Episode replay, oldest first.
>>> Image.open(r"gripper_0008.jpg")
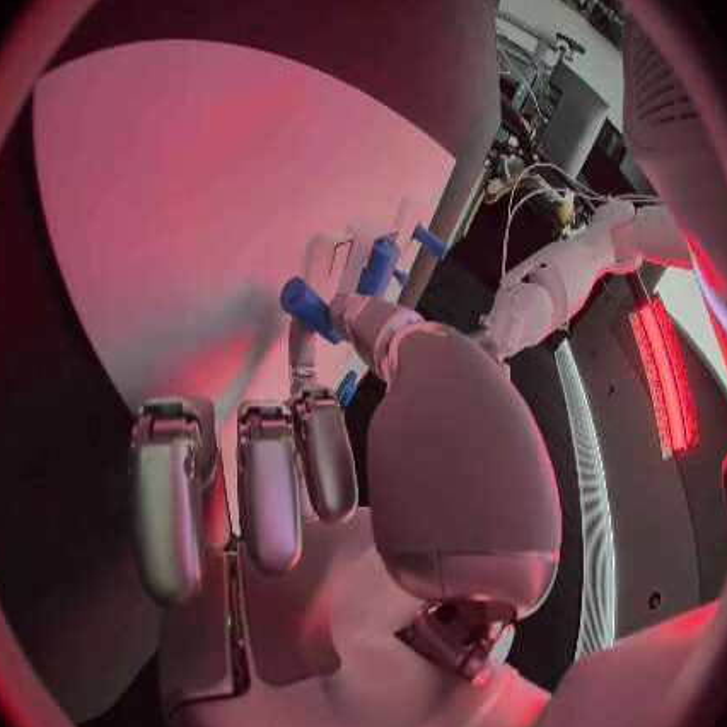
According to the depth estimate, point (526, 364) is sixty-seven inches from the camera.
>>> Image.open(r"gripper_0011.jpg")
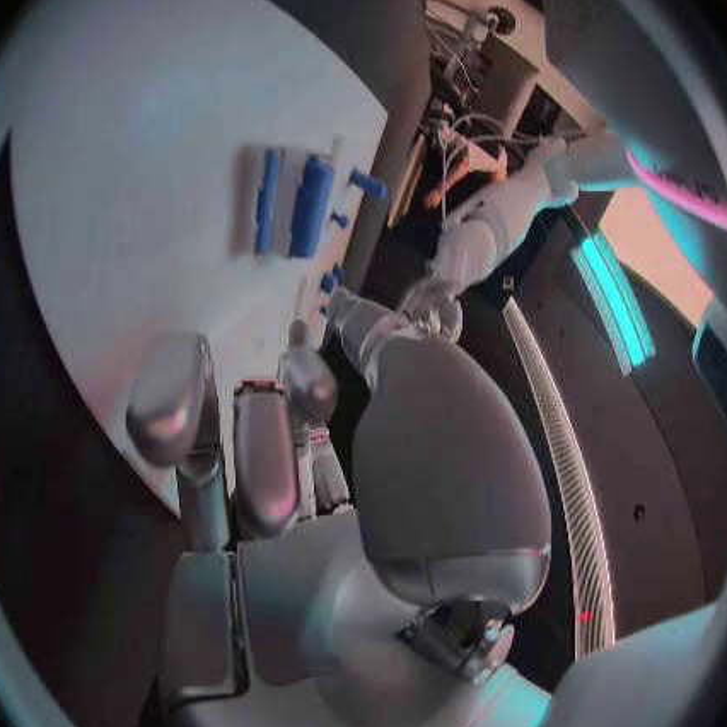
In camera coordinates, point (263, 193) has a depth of four inches.
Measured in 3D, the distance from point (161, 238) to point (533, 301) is one hundred eleven inches.
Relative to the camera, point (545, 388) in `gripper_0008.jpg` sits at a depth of sixty-six inches.
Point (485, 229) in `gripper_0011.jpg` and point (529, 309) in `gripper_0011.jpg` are ninety-four inches apart.
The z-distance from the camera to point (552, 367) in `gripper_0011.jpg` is sixty-six inches.
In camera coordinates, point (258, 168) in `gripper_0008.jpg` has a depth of three inches.
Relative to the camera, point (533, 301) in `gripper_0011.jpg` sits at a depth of eighty-two inches.
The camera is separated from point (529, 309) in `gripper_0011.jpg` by eighty-three inches.
